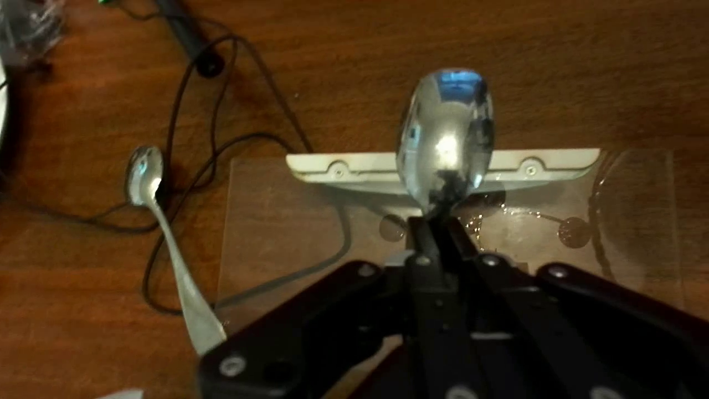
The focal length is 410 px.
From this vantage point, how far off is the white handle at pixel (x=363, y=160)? 26.5 centimeters
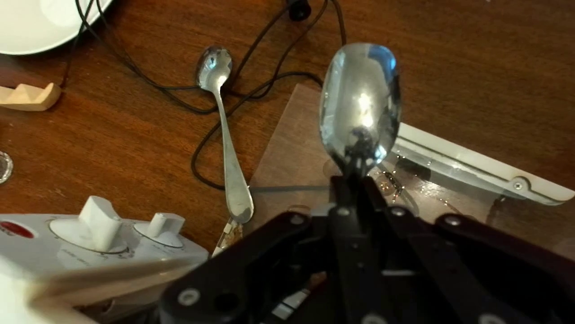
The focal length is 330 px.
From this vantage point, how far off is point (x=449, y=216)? 12.0 centimeters
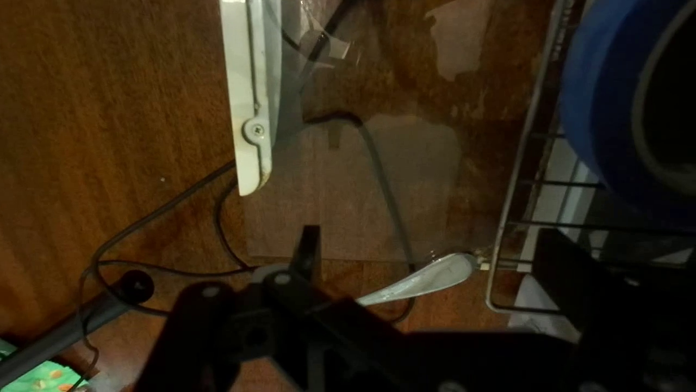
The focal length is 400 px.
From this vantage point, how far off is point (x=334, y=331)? 8.6 centimeters
